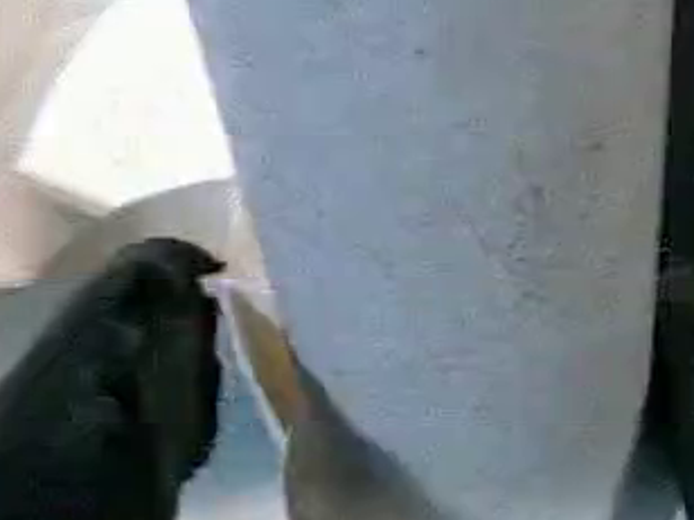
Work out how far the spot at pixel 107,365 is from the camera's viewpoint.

6.8 centimetres

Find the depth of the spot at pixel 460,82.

5.5 centimetres

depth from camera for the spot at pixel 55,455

6.1 centimetres

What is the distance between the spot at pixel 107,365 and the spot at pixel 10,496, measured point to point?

1.3 centimetres

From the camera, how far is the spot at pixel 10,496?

5.8 centimetres

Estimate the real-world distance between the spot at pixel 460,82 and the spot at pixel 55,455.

3.7 centimetres

